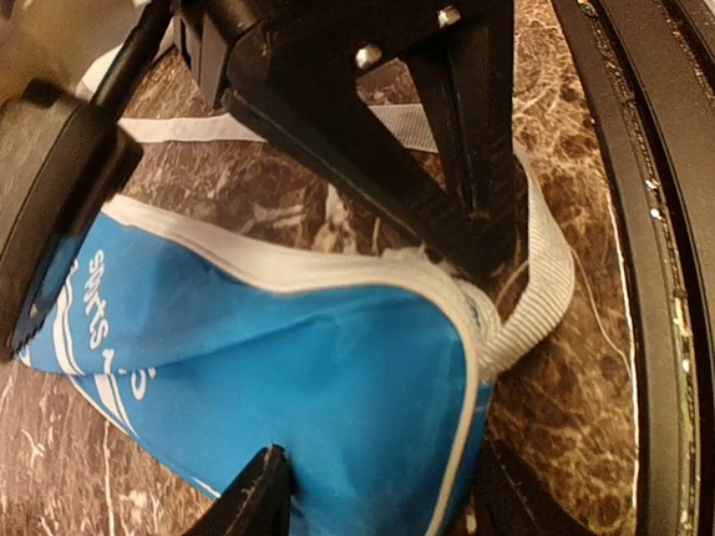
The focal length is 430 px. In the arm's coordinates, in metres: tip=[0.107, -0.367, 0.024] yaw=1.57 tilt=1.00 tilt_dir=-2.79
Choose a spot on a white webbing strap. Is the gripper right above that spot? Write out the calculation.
White webbing strap: pixel (539, 311)
Where the gripper would land: (383, 464)
Gap right in the picture ≈ 0.040 m
Gap up in the picture ≈ 0.035 m
Picture right, in the arm's axes = (cos(yaw), sin(yaw)) = (cos(1.57), sin(1.57)) = (0.001, 1.000)
Picture up, in the arm's axes = (-sin(yaw), cos(yaw)) = (-1.000, 0.001)
Move = gap right * picture right + gap up * picture up = 0.040 * (0.001, 1.000) + 0.035 * (-1.000, 0.001) = (-0.035, 0.040) m
Goal = tip + move = (0.107, -0.367) + (-0.035, 0.040) = (0.072, -0.327) m
Distance to move = sqrt((-0.035)^2 + 0.040^2) = 0.053 m
Lined up (within 0.02 m)? 0.053 >= 0.02, so no
